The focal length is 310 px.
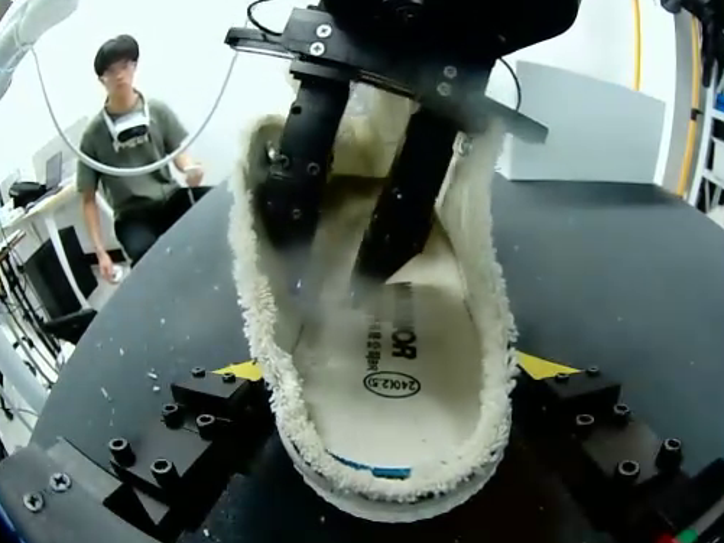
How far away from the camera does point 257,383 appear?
3.44 inches

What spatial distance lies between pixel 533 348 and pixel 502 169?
0.889 ft

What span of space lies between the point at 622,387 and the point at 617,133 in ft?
1.173

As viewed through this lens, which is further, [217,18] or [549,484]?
[217,18]

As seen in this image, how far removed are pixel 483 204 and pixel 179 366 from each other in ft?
0.523

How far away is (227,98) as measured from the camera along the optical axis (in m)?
1.245

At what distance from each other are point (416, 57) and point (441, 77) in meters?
0.011

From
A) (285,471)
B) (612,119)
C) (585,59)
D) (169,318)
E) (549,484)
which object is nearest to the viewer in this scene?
(549,484)

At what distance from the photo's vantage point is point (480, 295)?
0.092 m

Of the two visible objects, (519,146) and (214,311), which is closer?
(214,311)

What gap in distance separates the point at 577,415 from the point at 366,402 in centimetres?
6.2

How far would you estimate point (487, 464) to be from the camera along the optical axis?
0.064m

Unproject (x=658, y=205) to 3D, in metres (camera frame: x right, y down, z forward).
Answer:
(0.363, -0.074, 0.237)

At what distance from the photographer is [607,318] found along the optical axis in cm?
12.7

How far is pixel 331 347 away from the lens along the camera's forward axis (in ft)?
0.360

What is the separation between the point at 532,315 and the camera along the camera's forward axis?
140mm

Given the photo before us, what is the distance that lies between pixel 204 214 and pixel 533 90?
38.3cm

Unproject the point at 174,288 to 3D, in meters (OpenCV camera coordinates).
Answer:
(-0.136, 0.014, 0.190)

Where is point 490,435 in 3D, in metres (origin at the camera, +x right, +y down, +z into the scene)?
(0.033, 0.046, 0.069)

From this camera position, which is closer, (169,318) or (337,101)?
(337,101)

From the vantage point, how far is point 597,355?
110 mm

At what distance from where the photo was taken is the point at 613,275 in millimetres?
154

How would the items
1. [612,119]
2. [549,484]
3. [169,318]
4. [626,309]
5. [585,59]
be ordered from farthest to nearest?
[585,59]
[612,119]
[169,318]
[626,309]
[549,484]
